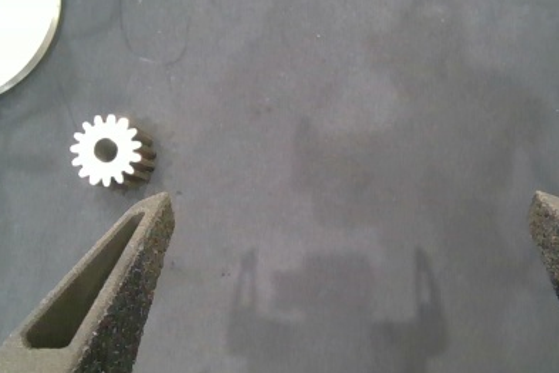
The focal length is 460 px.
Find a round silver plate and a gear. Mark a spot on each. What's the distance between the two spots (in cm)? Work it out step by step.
Round silver plate: pixel (6, 40), depth ≈ 29.4 cm
Gear: pixel (117, 157), depth ≈ 26.8 cm
Offset in the image plane ≈ 11.5 cm
Depth offset = 29.4 - 26.8 = 2.6 cm
Total distance = sqrt(offset in the image plane^2 + depth offset^2) = sqrt(11.5^2 + 2.6^2) = 11.8 cm
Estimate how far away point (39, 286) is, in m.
0.293
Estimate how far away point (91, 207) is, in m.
0.294
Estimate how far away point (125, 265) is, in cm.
9.8
